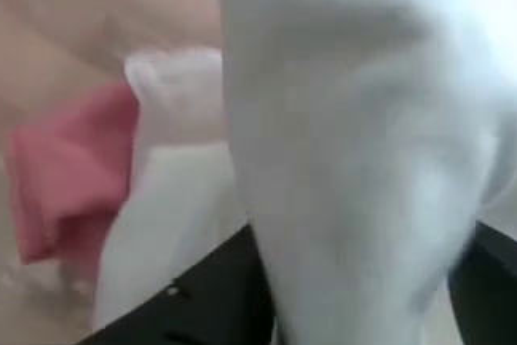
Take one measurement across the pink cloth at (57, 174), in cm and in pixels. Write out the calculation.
Actual size ≈ 3.8 cm
Edge pixels: (8, 169), (129, 183)
Apparent size = √((129 − 8)² + (183 − 169)²) = 122 px
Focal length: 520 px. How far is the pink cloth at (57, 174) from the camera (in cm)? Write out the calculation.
Depth = focal length × actual size ÷ apparent size = 520 × 3.8 ÷ 122 = 16.2 cm
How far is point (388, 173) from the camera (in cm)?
7.8
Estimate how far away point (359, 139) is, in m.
0.08
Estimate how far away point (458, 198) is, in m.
0.08
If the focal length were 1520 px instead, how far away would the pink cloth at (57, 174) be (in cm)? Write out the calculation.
Depth = focal length × actual size ÷ apparent size = 1520 × 3.8 ÷ 122 = 47.3 cm
